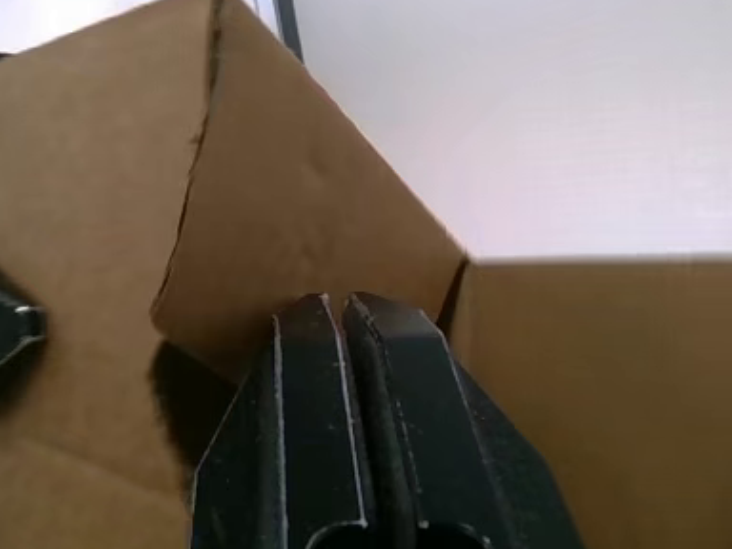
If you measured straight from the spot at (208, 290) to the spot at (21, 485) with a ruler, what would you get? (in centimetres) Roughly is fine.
5 cm
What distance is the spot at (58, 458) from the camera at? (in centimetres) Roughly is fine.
11 cm
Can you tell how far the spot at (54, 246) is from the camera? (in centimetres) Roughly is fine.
10 cm
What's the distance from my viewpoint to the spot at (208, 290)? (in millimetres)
92 mm
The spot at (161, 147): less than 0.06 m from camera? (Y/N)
N
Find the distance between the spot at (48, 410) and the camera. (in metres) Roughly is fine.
0.11 m
